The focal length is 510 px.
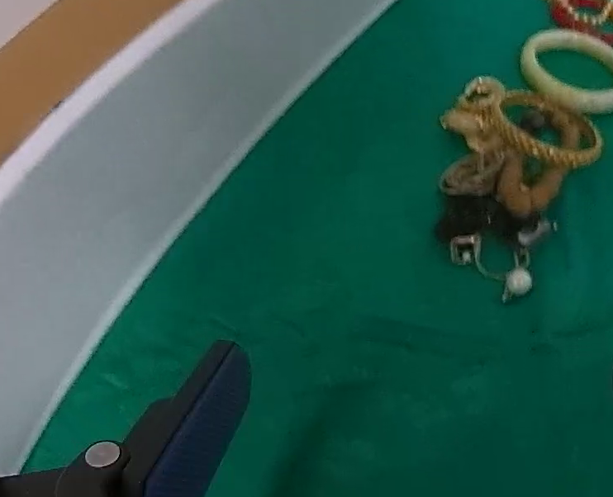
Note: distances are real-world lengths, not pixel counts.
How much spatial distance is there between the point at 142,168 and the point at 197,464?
15.1cm

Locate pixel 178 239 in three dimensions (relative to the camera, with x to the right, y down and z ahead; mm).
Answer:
(-65, -4, 252)

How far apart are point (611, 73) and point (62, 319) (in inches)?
13.98

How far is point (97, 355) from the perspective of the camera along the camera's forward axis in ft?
0.732

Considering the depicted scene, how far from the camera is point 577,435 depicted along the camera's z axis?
172mm

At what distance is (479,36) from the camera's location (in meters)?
0.315

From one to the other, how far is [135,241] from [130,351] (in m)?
0.050

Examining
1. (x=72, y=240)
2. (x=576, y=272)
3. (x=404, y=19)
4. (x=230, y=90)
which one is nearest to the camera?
(x=72, y=240)

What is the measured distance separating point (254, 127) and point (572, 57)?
0.222m

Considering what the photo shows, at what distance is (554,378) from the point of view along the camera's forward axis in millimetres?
186

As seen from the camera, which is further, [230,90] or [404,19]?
[404,19]

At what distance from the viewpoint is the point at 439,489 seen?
6.76 inches

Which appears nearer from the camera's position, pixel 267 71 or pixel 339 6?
pixel 267 71

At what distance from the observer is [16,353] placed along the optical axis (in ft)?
0.599

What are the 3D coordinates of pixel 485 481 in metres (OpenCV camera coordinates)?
(0.063, 0.090, 0.170)

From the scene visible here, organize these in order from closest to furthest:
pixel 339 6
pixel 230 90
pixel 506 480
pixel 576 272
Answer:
pixel 506 480
pixel 576 272
pixel 230 90
pixel 339 6

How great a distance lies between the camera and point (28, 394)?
7.71 inches

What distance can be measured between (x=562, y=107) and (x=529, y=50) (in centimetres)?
5.1

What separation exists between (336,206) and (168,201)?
0.271ft

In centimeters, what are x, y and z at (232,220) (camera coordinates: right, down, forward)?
(-3.7, -1.4, 25.4)

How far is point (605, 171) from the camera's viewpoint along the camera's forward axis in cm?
24.1

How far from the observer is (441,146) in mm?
264

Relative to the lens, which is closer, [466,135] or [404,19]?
[466,135]
